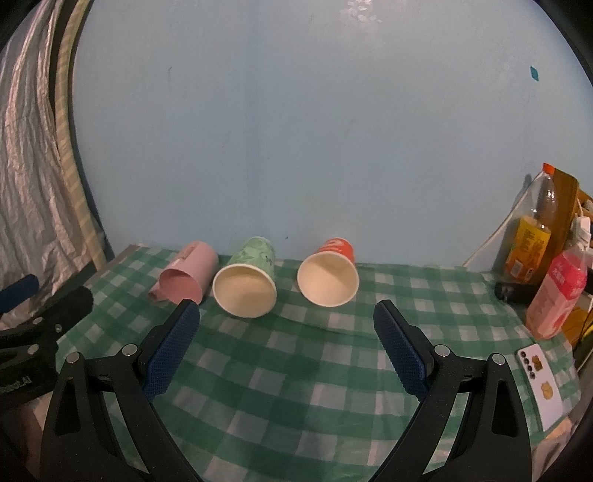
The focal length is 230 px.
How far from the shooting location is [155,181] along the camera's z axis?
0.411 meters

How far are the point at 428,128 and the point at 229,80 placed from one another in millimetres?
330

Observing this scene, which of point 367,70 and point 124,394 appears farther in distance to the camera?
point 367,70

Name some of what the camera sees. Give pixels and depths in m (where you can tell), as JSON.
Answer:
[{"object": "blue wall", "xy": [297, 148], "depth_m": 0.343}, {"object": "green paper cup", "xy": [248, 286], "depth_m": 0.338}, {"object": "pink handled mug", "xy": [187, 278]}, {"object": "white card", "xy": [541, 382]}, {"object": "green checked tablecloth", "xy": [297, 389], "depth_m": 0.208}, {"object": "red paper cup", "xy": [330, 274], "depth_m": 0.378}]

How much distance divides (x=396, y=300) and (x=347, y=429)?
0.728ft

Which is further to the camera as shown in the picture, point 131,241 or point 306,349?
point 131,241

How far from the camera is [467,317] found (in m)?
0.271

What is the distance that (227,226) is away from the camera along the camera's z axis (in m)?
0.428

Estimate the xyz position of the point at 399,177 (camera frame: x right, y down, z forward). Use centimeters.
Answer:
(18.1, -10.3, 33.2)

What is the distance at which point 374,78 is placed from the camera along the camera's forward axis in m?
0.266

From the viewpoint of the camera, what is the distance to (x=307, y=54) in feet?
0.870

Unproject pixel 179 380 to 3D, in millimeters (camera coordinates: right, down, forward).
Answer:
(-124, 160, 206)

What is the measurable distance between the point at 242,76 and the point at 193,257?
0.299 metres

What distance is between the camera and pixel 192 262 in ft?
1.023

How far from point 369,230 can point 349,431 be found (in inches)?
12.37

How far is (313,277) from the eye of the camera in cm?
35.5

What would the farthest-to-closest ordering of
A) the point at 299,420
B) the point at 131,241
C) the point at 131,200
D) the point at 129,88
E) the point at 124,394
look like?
1. the point at 131,241
2. the point at 131,200
3. the point at 129,88
4. the point at 299,420
5. the point at 124,394

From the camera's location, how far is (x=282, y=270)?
0.409 m
